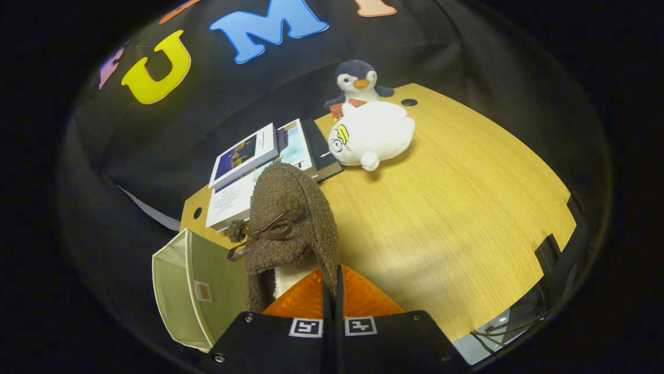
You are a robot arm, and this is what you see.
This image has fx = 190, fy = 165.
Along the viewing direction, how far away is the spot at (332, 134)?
Maybe 16.4 inches.
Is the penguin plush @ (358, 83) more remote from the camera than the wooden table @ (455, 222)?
Yes
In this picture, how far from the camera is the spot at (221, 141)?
Estimated at 25.7 inches.
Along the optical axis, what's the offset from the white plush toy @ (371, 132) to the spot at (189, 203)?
Depth difference is 13.2 inches.
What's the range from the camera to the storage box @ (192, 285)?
It's 7.3 inches away.
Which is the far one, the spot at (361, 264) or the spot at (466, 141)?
Farther: the spot at (466, 141)
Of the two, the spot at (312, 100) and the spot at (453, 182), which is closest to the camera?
The spot at (453, 182) is the nearer one.
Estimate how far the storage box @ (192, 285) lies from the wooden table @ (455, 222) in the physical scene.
I get 17.4 inches.
